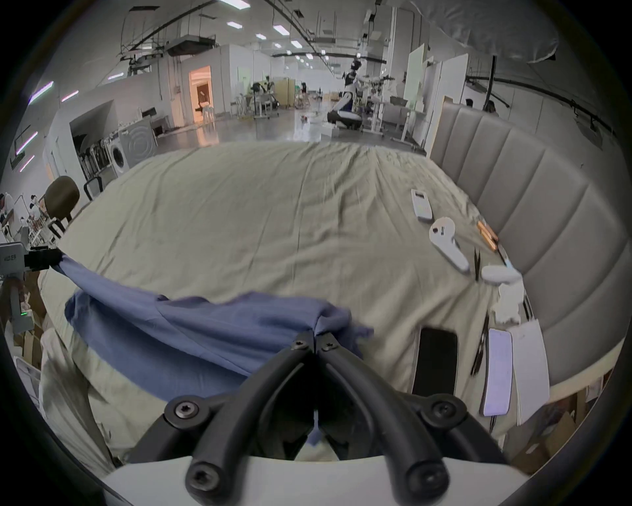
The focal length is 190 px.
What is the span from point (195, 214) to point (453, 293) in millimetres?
599

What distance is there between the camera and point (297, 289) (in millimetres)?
288

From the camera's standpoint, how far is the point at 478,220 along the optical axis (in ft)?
1.440

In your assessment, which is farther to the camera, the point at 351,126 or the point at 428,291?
the point at 351,126

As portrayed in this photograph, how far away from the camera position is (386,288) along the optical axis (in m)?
0.294

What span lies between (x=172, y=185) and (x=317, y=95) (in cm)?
664.0

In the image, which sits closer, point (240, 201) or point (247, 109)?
point (240, 201)

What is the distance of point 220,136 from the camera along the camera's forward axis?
3.022m

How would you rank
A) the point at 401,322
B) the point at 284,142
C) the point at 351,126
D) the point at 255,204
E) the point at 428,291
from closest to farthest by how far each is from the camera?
the point at 401,322 → the point at 428,291 → the point at 255,204 → the point at 284,142 → the point at 351,126

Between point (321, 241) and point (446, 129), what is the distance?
2.726 feet

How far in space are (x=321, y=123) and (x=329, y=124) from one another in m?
1.053

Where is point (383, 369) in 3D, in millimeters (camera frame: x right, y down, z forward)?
(90, 155, 208)

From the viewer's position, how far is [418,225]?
0.405 m

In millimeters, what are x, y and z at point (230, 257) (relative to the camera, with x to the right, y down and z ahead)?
(-158, 8, 321)

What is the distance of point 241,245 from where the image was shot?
1.121 ft

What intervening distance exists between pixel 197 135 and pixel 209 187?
4.712 m

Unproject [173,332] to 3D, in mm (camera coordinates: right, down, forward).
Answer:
(-179, 99, 176)

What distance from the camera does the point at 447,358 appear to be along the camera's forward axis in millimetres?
203

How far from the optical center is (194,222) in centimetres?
38.1

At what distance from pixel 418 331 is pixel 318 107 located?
673.8 cm

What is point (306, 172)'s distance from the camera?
22.03 inches

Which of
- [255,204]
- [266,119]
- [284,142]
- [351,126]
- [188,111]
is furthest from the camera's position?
[188,111]

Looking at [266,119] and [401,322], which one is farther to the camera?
[266,119]
